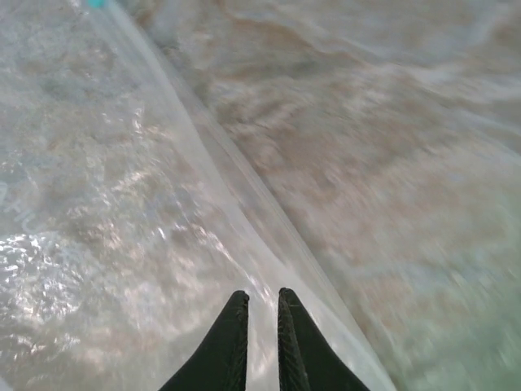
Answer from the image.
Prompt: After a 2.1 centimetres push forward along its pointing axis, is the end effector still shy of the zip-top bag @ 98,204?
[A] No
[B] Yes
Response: B

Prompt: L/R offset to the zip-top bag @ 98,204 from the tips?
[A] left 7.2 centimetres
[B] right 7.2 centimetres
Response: A

